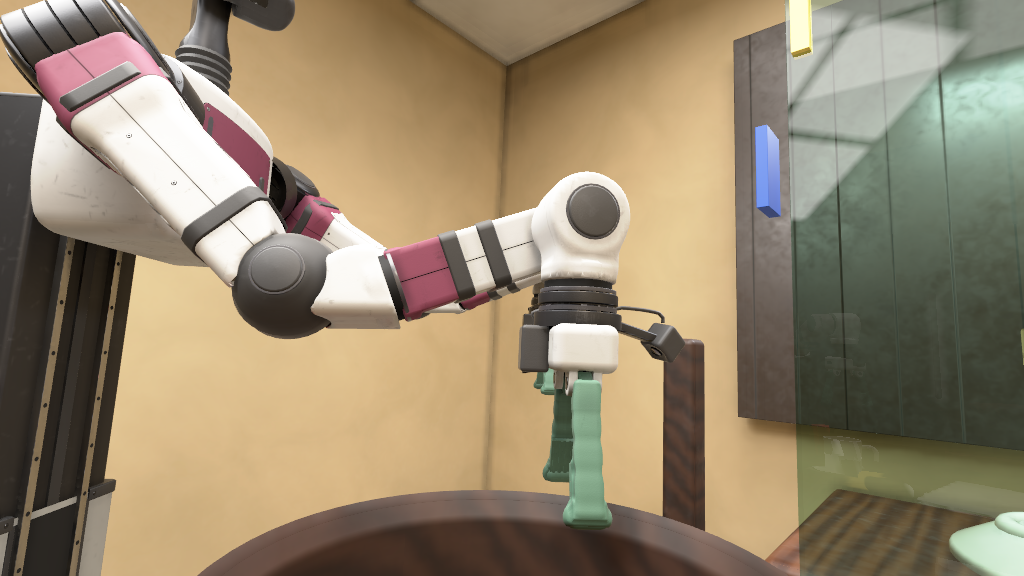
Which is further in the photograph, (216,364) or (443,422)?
(443,422)

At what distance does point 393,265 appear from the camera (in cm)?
39.4

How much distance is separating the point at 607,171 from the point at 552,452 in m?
1.874

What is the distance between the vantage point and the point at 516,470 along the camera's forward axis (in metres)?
2.274

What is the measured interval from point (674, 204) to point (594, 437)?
5.703ft

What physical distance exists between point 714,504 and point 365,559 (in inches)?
66.12

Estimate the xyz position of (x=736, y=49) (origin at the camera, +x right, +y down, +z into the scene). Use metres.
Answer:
(0.787, -0.836, 1.725)

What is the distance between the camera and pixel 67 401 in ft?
1.992

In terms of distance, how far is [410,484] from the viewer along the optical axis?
81.18 inches

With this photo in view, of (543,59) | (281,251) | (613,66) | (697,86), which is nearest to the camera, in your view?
(281,251)

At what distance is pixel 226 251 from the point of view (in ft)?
1.232

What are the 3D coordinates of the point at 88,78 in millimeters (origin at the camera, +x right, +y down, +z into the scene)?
(-341, -168, 395)

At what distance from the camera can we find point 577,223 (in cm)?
36.9

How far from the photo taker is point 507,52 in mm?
2536

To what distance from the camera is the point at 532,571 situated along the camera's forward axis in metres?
0.346

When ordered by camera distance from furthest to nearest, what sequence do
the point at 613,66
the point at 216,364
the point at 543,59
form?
the point at 543,59 → the point at 613,66 → the point at 216,364

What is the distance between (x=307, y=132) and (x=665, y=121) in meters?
1.385

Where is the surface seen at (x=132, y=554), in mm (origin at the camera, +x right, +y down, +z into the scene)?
(-1053, 740, 1365)

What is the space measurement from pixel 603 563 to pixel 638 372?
65.42 inches

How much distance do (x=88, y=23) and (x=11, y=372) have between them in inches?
15.32

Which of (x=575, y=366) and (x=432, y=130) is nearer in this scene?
(x=575, y=366)

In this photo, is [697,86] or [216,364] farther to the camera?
[697,86]

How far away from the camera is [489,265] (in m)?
0.421
